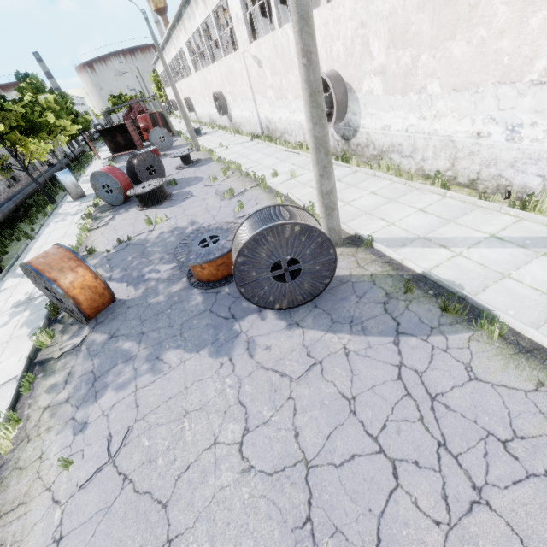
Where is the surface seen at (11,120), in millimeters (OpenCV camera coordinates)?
(-15939, -9282, 16641)

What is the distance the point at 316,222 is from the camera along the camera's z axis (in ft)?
18.0

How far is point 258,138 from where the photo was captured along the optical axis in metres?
20.7

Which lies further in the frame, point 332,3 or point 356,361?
point 332,3

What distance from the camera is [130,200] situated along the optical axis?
16.4m

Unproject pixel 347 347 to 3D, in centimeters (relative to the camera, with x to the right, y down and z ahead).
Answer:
(133, 133, 493)

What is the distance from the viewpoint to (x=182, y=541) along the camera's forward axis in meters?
3.39

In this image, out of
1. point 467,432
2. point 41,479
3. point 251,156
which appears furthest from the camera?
point 251,156

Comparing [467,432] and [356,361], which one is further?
[356,361]

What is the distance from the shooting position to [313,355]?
4.97 m

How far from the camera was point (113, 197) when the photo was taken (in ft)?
51.8

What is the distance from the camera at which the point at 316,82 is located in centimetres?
525

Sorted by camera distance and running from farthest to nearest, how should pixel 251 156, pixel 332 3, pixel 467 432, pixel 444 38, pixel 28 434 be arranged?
1. pixel 251 156
2. pixel 332 3
3. pixel 444 38
4. pixel 28 434
5. pixel 467 432

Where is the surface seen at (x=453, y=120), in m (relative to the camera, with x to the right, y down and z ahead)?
(4.98, -4.25, 7.58)

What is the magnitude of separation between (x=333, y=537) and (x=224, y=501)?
56.1 inches

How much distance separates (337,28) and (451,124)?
576 centimetres

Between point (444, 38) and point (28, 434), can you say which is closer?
point (28, 434)

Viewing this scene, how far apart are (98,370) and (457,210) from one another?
9683mm

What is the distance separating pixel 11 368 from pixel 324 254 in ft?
26.5

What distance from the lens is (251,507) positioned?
3.48m

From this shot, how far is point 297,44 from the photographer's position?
4.96m

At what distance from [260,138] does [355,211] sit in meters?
14.5

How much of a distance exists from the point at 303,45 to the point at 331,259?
12.8 feet
